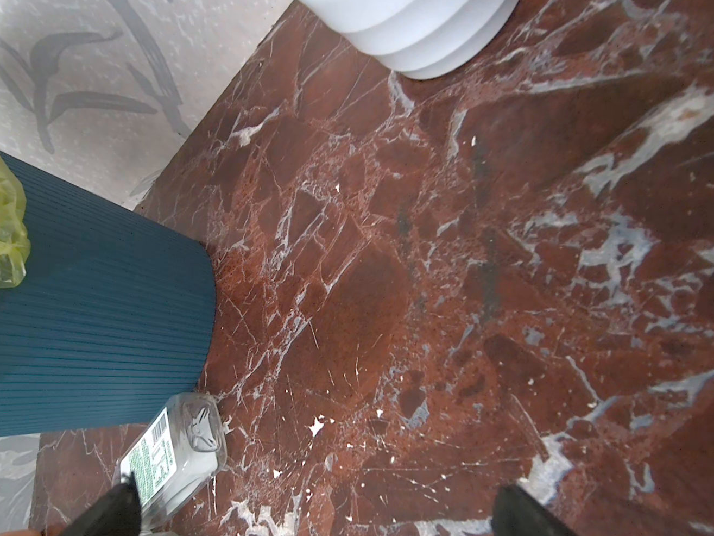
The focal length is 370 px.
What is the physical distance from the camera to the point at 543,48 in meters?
0.219

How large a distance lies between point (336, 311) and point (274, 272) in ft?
0.266

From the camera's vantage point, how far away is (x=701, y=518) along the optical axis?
0.139m

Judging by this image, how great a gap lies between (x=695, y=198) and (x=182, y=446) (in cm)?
32.4

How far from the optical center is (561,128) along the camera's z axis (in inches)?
7.97

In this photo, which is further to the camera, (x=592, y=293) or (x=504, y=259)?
(x=504, y=259)

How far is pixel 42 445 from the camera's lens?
0.592 meters

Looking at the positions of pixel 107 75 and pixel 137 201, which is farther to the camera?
pixel 137 201

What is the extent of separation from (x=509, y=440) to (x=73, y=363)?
292 millimetres

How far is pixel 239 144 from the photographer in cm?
39.7

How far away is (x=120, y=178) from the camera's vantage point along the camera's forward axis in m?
0.546

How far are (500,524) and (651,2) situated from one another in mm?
223

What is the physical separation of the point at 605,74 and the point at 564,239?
7.7 cm

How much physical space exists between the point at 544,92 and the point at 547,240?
7.7 cm

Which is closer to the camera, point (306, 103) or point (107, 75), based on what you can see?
point (306, 103)

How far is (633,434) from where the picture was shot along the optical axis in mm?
154

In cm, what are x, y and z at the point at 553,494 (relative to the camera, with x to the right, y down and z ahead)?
(8.3, 9.1, 16.3)

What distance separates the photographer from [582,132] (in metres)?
0.196

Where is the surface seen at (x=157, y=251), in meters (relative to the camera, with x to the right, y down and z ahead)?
(-0.185, -0.013, 0.318)

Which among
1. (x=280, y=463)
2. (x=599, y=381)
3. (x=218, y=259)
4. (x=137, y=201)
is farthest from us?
(x=137, y=201)

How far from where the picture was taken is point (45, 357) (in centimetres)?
23.1

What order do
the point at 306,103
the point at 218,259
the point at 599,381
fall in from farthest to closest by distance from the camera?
the point at 218,259 > the point at 306,103 > the point at 599,381

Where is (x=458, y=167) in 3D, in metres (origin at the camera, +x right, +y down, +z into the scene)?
(0.058, -0.055, 0.231)
